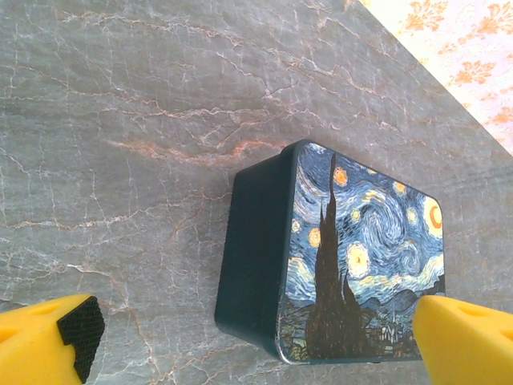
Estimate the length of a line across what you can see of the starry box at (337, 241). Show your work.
True size: about 12.8 cm
Edge pixels: (320, 362), (350, 158)
Size in the image = sqrt((350 - 320)^2 + (362 - 158)^2) = 206 px
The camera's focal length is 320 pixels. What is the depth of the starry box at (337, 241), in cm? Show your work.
Depth = focal length * true size / size in the image = 320 * 12.8 / 206 = 19.9 cm
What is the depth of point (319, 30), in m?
0.347
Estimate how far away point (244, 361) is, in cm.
22.7
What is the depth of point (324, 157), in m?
0.201
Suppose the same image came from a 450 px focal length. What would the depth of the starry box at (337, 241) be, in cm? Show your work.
Depth = focal length * true size / size in the image = 450 * 12.8 / 206 = 28.0 cm
